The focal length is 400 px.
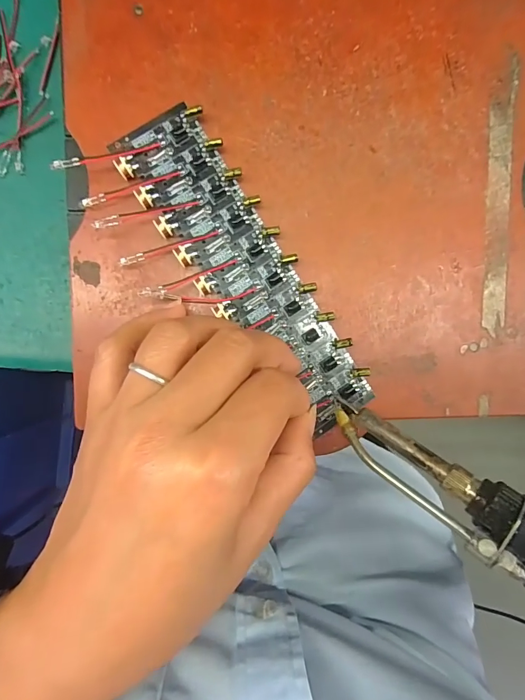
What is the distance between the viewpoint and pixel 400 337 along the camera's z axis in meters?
0.197

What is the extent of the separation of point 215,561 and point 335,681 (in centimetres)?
11.0

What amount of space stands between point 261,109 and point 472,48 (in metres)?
0.108

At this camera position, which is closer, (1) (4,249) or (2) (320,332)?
(2) (320,332)

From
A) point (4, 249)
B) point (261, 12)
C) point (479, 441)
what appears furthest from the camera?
point (479, 441)

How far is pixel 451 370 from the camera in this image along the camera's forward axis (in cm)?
20.0

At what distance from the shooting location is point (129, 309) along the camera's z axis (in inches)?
7.48

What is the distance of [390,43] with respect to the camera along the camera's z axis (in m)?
0.193

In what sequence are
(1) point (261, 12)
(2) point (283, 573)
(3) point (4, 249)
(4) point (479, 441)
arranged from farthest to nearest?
1. (4) point (479, 441)
2. (2) point (283, 573)
3. (3) point (4, 249)
4. (1) point (261, 12)

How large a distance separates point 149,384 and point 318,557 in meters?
0.203

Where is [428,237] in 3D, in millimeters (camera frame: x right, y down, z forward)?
(82, -55, 198)

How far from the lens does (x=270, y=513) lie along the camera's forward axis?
0.149 m

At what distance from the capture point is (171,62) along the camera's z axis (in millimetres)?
187

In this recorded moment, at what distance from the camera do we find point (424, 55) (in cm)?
19.4

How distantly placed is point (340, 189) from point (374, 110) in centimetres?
4.2

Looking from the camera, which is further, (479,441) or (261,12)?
(479,441)

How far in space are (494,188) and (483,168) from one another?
11 mm

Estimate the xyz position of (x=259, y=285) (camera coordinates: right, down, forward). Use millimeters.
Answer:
(-1, -31, 189)

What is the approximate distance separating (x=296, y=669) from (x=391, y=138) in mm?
250

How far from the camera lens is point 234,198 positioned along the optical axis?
0.188 m

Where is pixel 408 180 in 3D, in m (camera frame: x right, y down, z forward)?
(0.072, -0.083, 0.196)

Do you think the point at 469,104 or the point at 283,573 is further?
the point at 283,573

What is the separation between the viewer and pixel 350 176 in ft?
0.636
